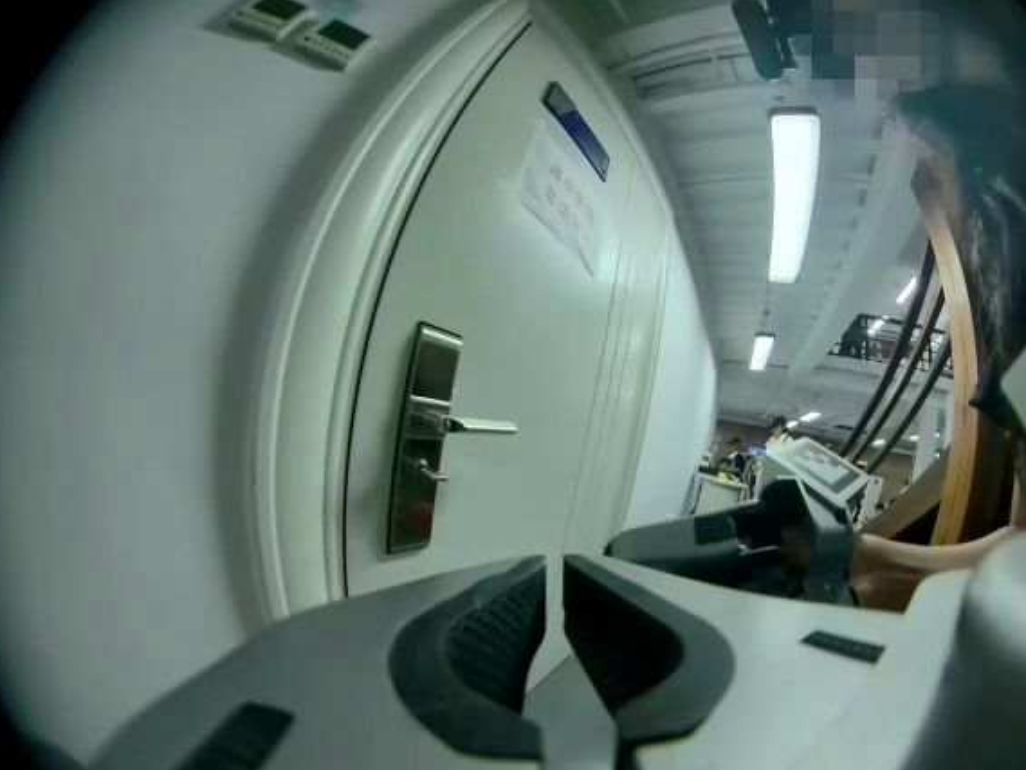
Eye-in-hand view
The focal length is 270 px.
open gripper how much for the lock plate at (421, 440) (millimeters)? A rough figure will do. Leave out the unit.
61
Roughly how far is the paper notice at (567, 188) from the lock plate at (421, 440) in the actual scene (millimeters)? A rough figure will do. Leave out the unit.
591
What's farther from the viewpoint: the paper notice at (567, 188) or the lock plate at (421, 440)?
paper notice
